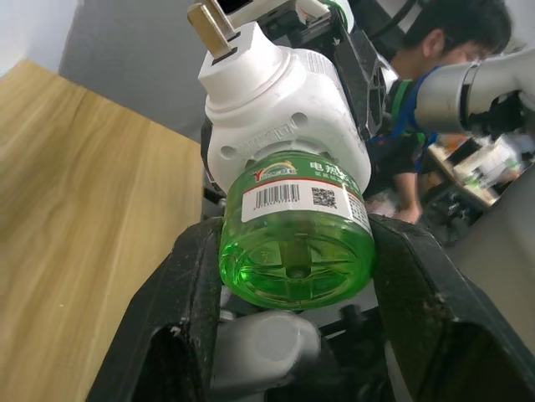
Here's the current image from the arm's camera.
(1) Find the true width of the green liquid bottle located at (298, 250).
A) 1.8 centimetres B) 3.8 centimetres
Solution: B) 3.8 centimetres
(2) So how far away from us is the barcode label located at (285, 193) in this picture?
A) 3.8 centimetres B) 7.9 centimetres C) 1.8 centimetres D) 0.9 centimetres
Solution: B) 7.9 centimetres
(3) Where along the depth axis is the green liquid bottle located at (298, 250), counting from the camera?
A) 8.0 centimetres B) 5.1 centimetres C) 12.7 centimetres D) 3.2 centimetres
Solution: A) 8.0 centimetres
